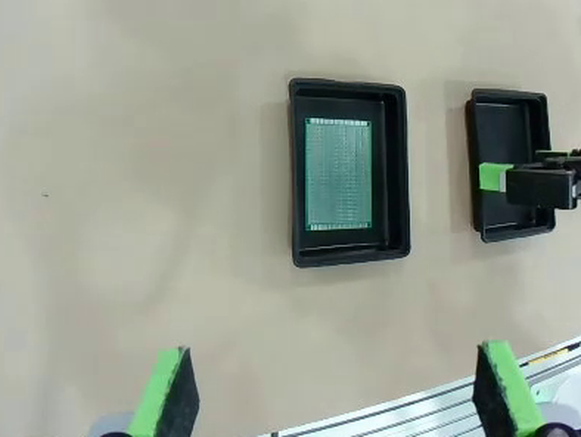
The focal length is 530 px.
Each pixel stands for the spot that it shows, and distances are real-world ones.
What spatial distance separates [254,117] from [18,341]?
328mm

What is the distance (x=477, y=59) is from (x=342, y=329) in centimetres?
38.3

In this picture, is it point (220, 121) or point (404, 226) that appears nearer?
point (220, 121)

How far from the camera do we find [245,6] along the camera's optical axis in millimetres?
526

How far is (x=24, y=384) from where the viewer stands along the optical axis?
0.464 meters

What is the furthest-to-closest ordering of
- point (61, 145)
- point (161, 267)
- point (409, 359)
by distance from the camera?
point (409, 359) > point (161, 267) > point (61, 145)

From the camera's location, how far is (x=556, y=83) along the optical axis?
0.698 metres

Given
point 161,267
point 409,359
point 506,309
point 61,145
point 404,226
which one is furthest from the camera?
point 506,309

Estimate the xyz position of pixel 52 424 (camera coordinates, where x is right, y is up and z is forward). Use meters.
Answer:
(-0.243, -0.208, 0.474)

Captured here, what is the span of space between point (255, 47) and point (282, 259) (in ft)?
0.729

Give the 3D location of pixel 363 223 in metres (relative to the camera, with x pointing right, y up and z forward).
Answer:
(0.081, -0.006, 0.589)

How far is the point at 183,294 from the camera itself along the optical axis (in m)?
0.520

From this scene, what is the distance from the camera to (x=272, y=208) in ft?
1.802

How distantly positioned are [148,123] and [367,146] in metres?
0.242

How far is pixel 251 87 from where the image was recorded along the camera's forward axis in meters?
0.534

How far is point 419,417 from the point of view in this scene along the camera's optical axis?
797 mm

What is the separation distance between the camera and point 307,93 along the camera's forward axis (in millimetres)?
547

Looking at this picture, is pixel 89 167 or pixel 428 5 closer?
pixel 89 167

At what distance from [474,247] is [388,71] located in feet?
0.812

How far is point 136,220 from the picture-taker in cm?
50.0

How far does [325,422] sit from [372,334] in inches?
8.67

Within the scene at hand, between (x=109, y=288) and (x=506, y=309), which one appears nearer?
(x=109, y=288)

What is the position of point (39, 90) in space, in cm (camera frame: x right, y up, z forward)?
(-24.1, 11.8, 45.8)
